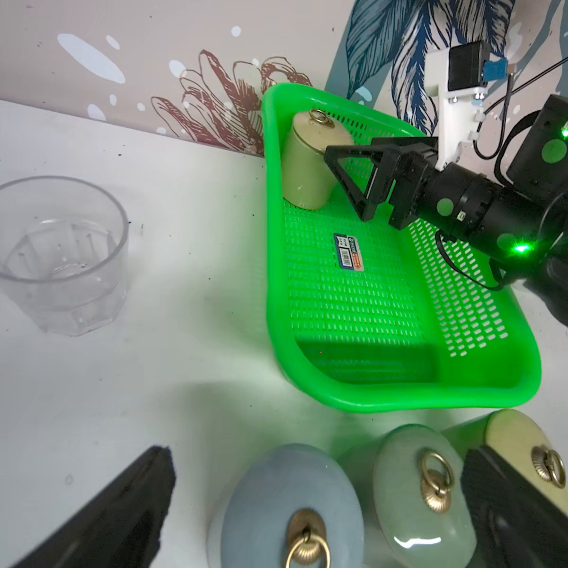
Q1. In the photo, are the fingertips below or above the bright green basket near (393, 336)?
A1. Below.

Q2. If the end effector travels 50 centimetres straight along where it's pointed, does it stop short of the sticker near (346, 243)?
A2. No.

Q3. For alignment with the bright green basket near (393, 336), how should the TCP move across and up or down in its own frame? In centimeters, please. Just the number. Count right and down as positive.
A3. [8.5, 13.5]

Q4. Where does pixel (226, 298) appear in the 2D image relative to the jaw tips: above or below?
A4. Above.

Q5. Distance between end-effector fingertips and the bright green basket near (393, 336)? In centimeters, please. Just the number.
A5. 28.7

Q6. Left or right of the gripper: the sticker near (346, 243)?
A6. right

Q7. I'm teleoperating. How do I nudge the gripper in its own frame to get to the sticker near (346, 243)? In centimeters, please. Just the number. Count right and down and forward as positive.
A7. [3.5, 6.5, 33.4]

